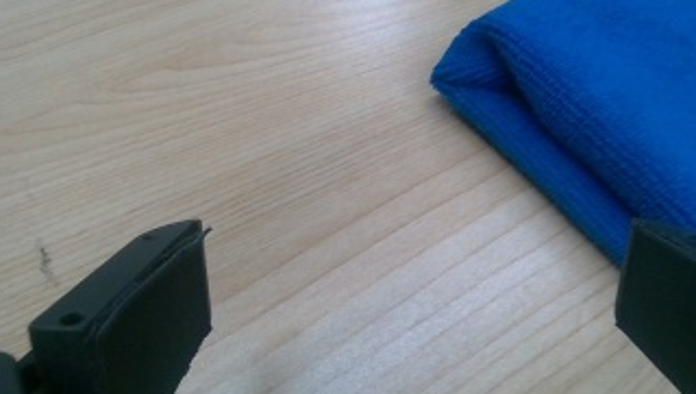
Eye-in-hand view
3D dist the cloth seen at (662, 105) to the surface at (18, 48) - 24.6 cm
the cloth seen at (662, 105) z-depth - 14.5 cm
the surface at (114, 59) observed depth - 19.9 cm
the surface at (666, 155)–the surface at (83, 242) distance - 17.8 cm
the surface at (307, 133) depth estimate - 17.5 cm
